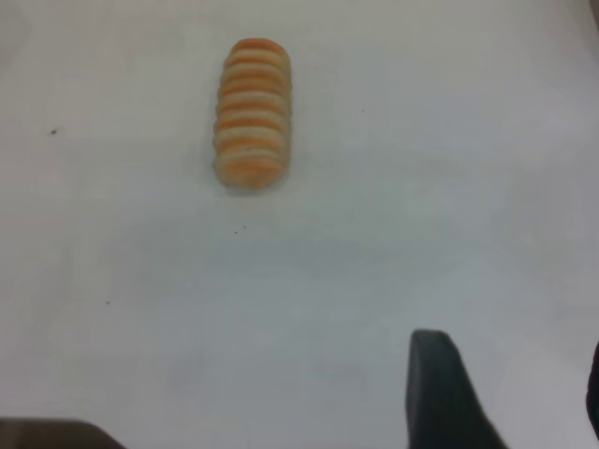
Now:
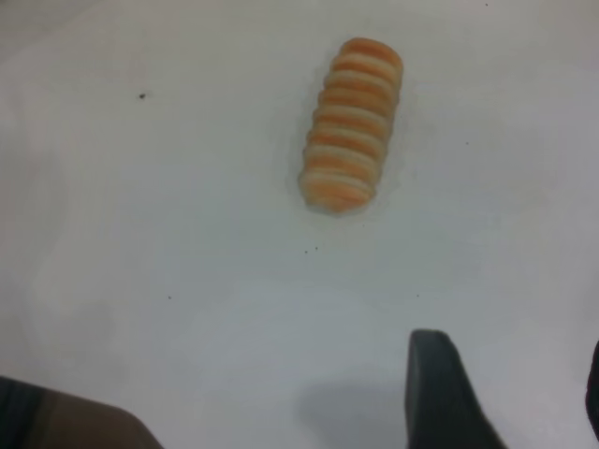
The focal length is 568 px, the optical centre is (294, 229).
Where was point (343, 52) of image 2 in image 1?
[233, 52]
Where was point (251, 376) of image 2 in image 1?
[203, 357]
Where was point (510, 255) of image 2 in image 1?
[425, 196]
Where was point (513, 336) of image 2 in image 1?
[445, 265]
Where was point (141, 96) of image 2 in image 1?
[52, 133]
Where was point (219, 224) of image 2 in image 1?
[146, 225]
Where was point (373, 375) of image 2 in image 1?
[323, 329]
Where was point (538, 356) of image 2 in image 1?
[473, 278]
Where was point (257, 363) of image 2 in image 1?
[207, 344]
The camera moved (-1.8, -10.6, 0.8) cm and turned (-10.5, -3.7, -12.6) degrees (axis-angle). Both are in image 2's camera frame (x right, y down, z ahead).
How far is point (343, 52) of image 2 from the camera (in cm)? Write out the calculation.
In image 1: (233, 52)
Lens distortion: small
Without the rotation = (233, 52) rotated by (10.5, 3.7, 12.6) degrees = (321, -75)
Disparity in y = -75 - 52 = -127 px
Pixels from centre = -75 - 229 = -304 px
Depth = (focal length * move down - pixels from centre * move ahead) / disparity = (568 * (-10.6) - (-304) * 0.8) / (-127) = (-6020.8 - (-243.2)) / (-127) = -5777.6 / (-127) = 45.5 cm
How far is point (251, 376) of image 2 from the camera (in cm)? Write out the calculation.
In image 1: (203, 357)
Lens distortion: small
Without the rotation = (203, 357) rotated by (10.5, 3.7, 12.6) degrees = (228, 233)
Disparity in y = 233 - 376 = -143 px
Pixels from centre = 233 - 229 = 4 px
Depth = (focal length * move down - pixels from centre * move ahead) / disparity = (568 * (-10.6) - 4 * 0.8) / (-143) = (-6020.8 - 3.2) / (-143) = -6024 / (-143) = 42.1 cm
